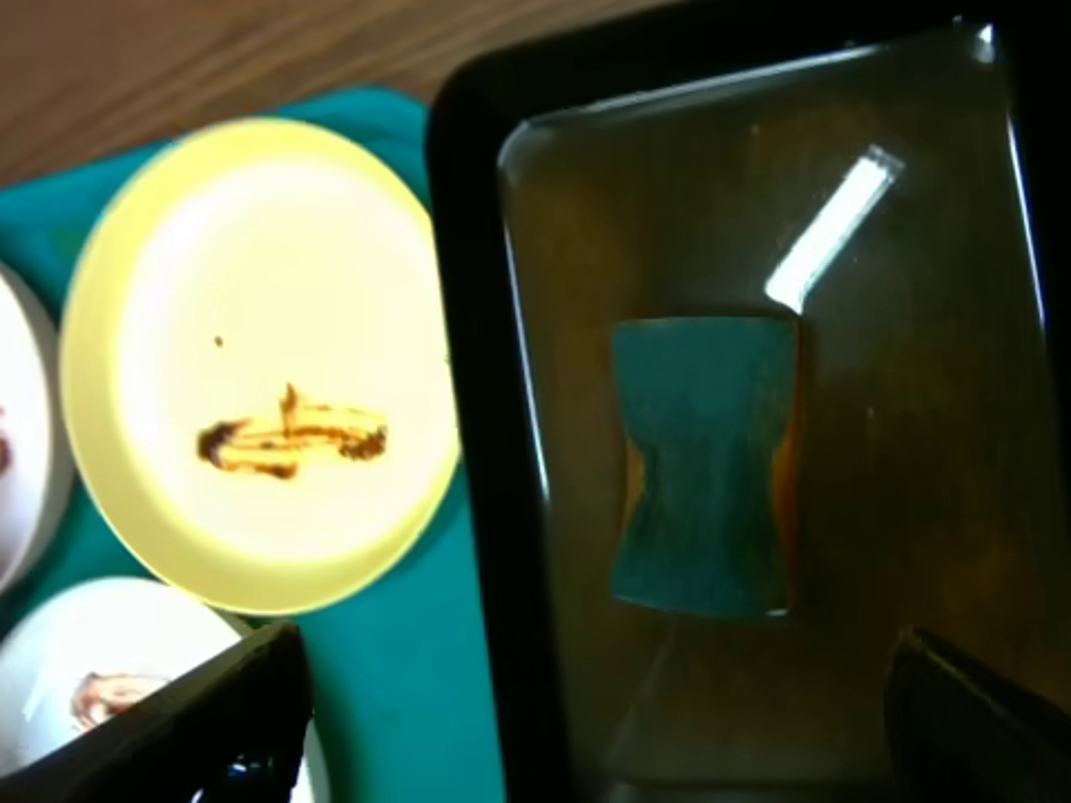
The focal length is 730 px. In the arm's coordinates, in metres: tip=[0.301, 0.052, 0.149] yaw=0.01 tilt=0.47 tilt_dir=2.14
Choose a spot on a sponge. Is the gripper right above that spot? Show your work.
Sponge: pixel (706, 465)
Where the gripper would land: (706, 502)
Error right in the image: about 0.000 m
Error up in the image: about 0.011 m
Image right, in the arm's axes = (cos(yaw), sin(yaw)) = (cos(0.01), sin(0.01)) = (1.000, 0.010)
Image up, in the arm's axes = (-sin(yaw), cos(yaw)) = (-0.010, 1.000)
Move = error right * image right + error up * image up = 0.000 * (1.000, 0.010) + 0.011 * (-0.010, 1.000) = (0.000, 0.011) m
Goal = tip + move = (0.301, 0.052) + (0.000, 0.011) = (0.301, 0.063) m
Length of the move = sqrt(0.000^2 + 0.011^2) = 0.011 m
Lined up (within 0.02 m)? 0.011 < 0.02, so yes
